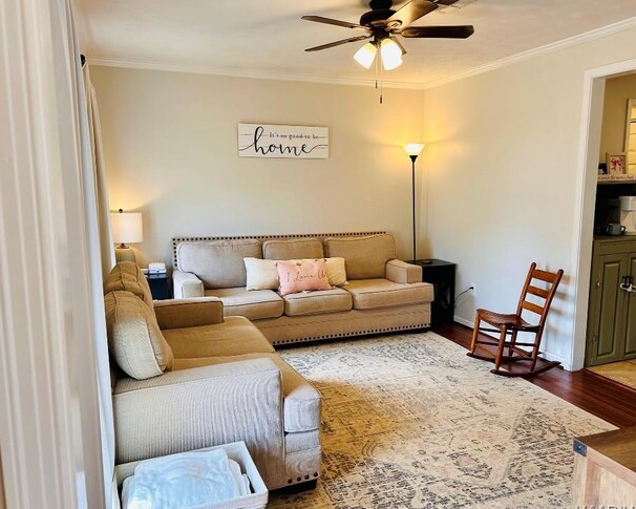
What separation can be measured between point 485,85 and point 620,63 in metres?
1.35

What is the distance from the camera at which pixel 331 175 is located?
5.11m

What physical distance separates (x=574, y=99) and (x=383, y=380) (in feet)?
8.25

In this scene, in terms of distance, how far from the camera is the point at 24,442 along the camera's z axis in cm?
64

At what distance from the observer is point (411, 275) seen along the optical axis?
4.67m

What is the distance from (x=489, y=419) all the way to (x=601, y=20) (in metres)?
2.65

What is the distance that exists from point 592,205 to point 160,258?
3673 millimetres

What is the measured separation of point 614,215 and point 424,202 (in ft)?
6.39

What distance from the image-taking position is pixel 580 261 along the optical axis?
3.66 metres

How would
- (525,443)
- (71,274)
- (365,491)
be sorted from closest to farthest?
(71,274), (365,491), (525,443)

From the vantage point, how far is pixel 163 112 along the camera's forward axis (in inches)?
176

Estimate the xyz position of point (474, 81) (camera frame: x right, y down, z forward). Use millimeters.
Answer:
(1481, -1633, 4620)

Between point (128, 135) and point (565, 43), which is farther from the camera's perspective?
point (128, 135)

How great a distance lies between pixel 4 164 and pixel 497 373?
3.63m

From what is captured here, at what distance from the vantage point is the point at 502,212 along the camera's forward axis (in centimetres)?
439

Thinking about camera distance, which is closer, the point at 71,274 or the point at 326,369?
the point at 71,274

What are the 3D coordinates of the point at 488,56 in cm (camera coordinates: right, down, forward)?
(143, -166, 410)

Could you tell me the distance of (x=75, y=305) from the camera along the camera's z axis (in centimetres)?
124

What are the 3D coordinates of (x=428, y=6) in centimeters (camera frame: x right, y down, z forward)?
(53, -120, 237)

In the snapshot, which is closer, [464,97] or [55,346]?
[55,346]

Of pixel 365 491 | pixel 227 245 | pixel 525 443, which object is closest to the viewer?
pixel 365 491

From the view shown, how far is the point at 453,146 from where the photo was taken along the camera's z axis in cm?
498

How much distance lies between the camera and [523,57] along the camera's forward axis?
402 cm
